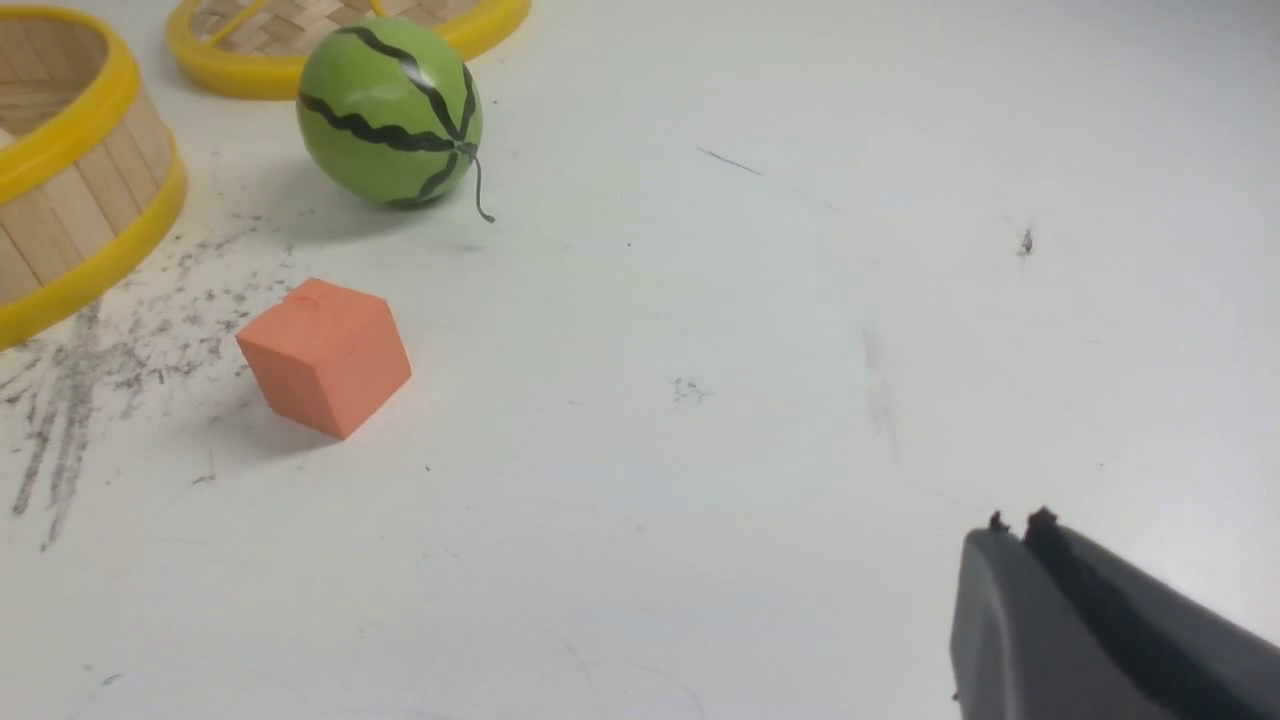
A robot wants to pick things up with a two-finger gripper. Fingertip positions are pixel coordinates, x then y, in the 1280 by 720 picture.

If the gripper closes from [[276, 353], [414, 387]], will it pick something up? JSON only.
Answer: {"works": true}

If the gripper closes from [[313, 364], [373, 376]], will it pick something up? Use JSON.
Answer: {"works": false, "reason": "too_narrow"}

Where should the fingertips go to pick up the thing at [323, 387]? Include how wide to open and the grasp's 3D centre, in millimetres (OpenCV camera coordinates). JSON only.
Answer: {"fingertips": [[225, 413], [443, 337]], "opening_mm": 76, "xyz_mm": [-111, -1, 314]}

